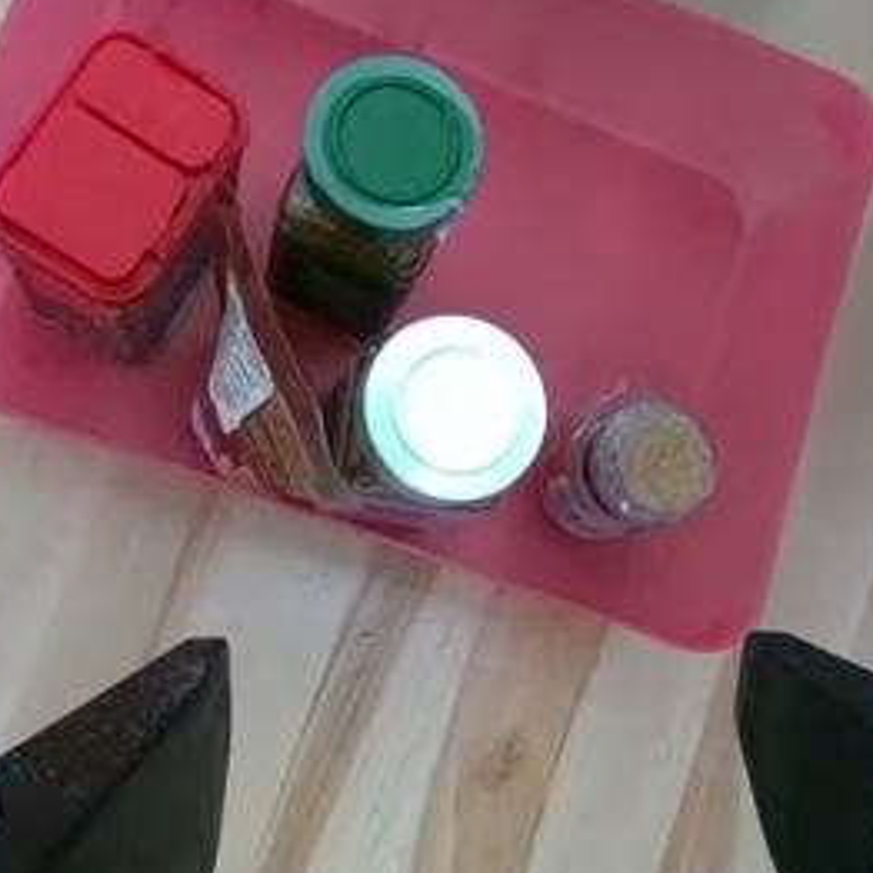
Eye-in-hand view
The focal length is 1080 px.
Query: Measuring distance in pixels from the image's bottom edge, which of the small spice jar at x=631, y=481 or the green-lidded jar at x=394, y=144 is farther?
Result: the green-lidded jar
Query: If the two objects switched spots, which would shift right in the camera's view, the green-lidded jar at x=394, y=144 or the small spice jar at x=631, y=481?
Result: the green-lidded jar
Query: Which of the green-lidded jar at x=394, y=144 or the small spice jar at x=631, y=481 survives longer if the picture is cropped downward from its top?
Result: the small spice jar
